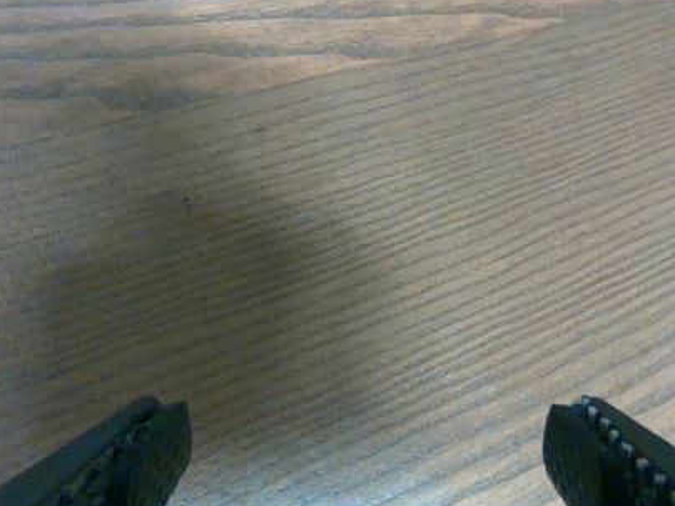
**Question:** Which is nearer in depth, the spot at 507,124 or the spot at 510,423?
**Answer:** spot at 510,423

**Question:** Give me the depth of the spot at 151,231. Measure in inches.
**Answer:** 7.1

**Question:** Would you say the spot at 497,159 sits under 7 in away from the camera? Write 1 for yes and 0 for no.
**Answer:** 0

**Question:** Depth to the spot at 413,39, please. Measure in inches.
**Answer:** 9.0

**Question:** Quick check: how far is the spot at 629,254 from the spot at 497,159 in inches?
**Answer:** 2.7

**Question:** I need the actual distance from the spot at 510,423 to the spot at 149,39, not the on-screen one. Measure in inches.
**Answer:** 7.4

